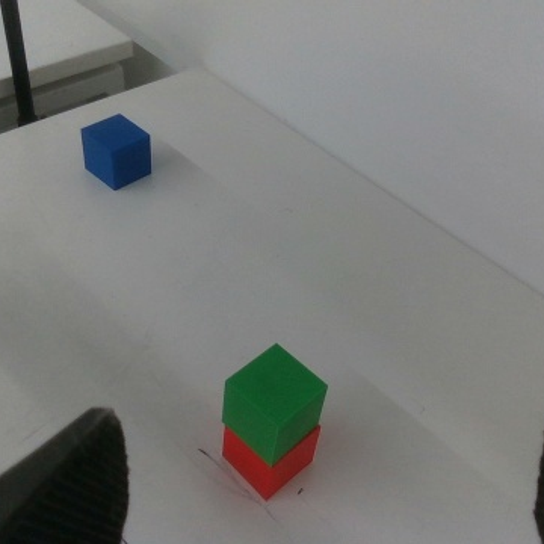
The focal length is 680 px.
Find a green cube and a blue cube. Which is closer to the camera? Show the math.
Green cube: at (275, 392), depth ≈ 44.5 cm
Blue cube: at (114, 138), depth ≈ 70.8 cm
Comparison: 44.5 < 70.8
Closer to the camera: green cube
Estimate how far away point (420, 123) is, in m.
0.717
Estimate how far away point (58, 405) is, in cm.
53.9
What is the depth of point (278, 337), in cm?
62.0
